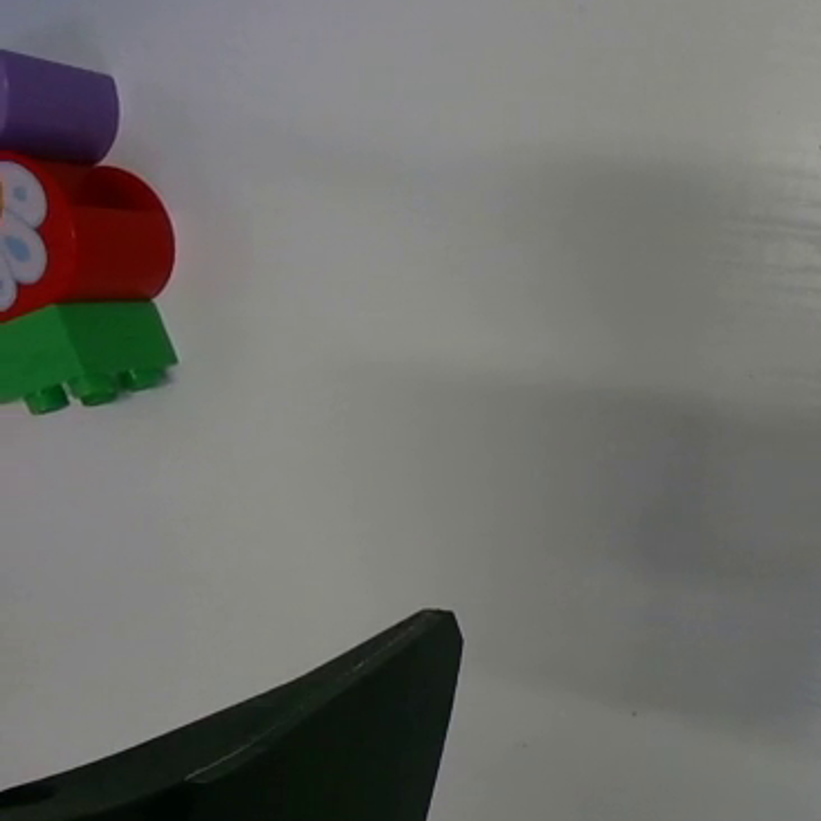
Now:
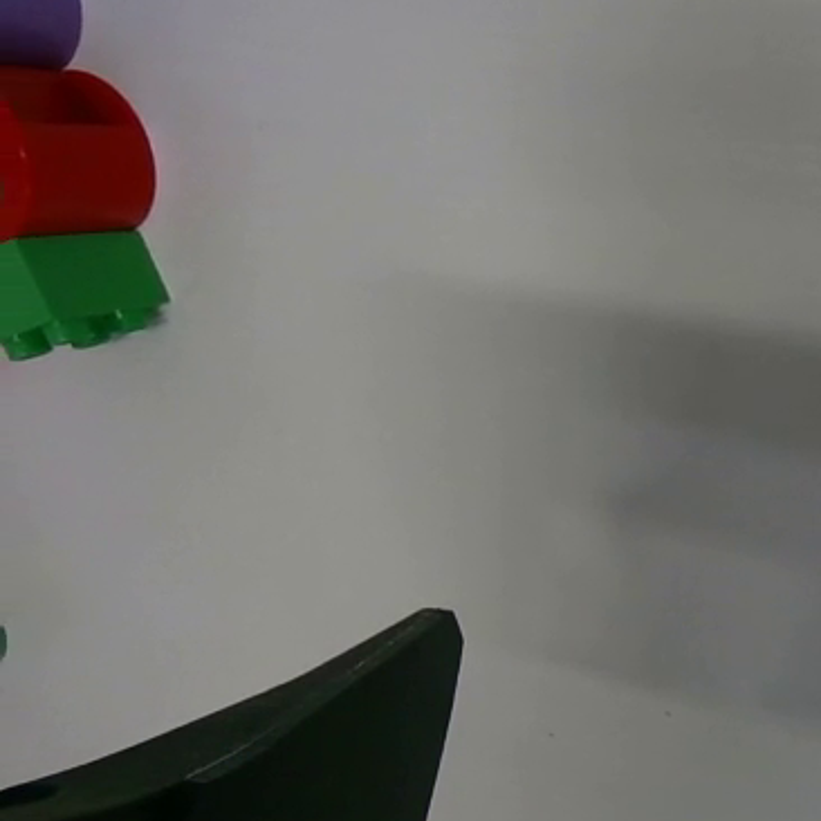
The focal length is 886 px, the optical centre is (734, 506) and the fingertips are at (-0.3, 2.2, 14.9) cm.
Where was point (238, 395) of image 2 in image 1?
[238, 447]
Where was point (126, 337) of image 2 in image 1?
[133, 396]
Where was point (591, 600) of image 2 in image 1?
[566, 623]
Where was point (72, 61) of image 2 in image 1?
[105, 158]
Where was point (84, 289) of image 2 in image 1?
[107, 349]
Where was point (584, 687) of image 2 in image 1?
[559, 705]
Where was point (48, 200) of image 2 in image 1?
[83, 272]
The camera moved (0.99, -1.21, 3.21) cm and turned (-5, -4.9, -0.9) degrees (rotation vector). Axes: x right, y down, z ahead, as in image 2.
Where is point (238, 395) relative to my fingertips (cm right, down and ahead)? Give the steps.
Same point in image 1: (238, 447)
Lens distortion: small
With the camera's turn undone = (238, 447) rotated by (5, 4.9, 0.9) degrees = (331, 366)
Parallax in x = 331 − 238 = 93 px
Pixels from centre = 331 − 734 = -403 px
Depth = (focal length × move right − pixels from centre × move ahead) / parallax = (886 × 0.99 − (-403) × 3.21) / 93 = (877.14 − (-1293.63)) / 93 = 2170.77 / 93 = 23.3 cm
Right of the camera ≈ -13.2 cm
Down from the camera ≈ -2.9 cm
Offset = (right, down, depth) − fingertips = (-13.2, -2.9, 23.3) − (-0.3, 2.2, 14.9) = (-12.9, -5.1, 8.4) cm
Between the fingers? no
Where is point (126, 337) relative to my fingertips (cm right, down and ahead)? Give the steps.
Same point in image 1: (133, 396)
Lens distortion: small
With the camera's turn undone = (133, 396) rotated by (5, 4.9, 0.9) degrees = (232, 316)
Parallax in x = 232 − 126 = 106 px
Pixels from centre = 232 − 734 = -502 px
Depth = (focal length × move right − pixels from centre × move ahead) / parallax = (886 × 0.99 − (-502) × 3.21) / 106 = (877.14 − (-1611.42)) / 106 = 2488.56 / 106 = 23.5 cm
Right of the camera ≈ -16.4 cm
Down from the camera ≈ -4.6 cm
Offset = (right, down, depth) − fingertips = (-16.4, -4.6, 23.5) − (-0.3, 2.2, 14.9) = (-16.1, -6.8, 8.6) cm
Between the fingers? no
